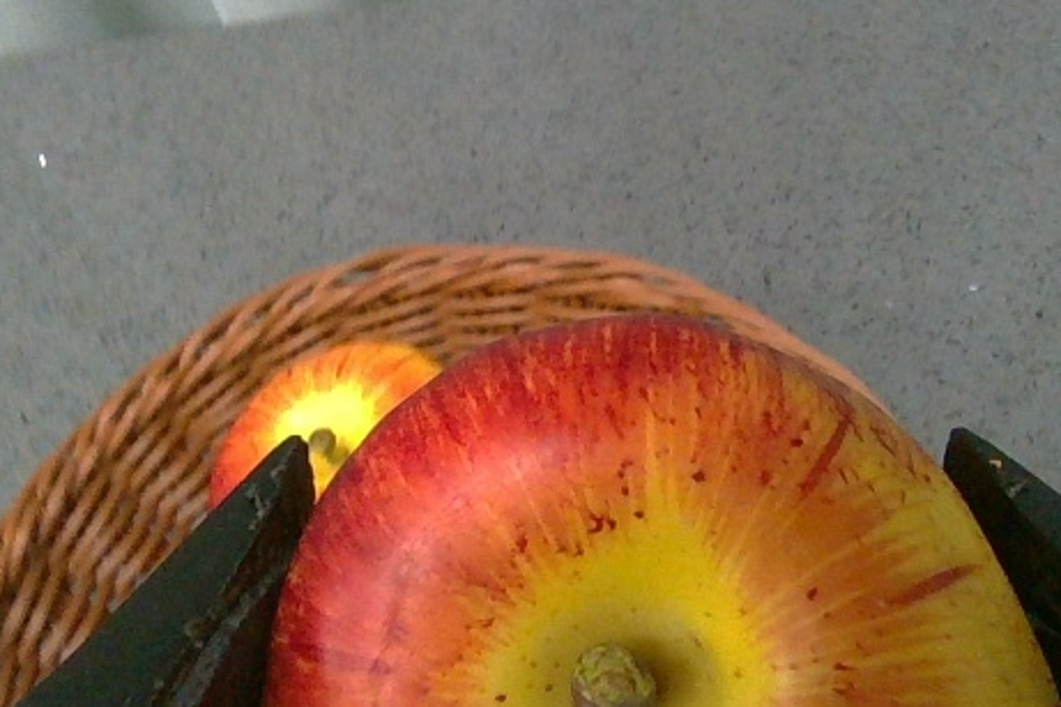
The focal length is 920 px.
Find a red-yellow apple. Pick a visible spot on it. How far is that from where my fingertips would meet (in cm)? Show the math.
Where the fingertips would meet: pixel (606, 449), depth ~ 10.2 cm
Red-yellow apple: pixel (636, 553), depth ~ 7.2 cm
Forward = object depth - fingertip depth = 7.2 - 10.2 = -3.0 cm
Right of the fingertips ~ 0.0 cm
Down from the fingertips ~ 0.2 cm
Total distance = sqrt(forward**2 + right**2 + down**2) = sqrt((-3.0)**2 + 0.0**2 + 0.2**2) = 3.0 cm
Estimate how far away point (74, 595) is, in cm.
22.9
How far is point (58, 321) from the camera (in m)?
0.351
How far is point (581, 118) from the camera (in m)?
0.378
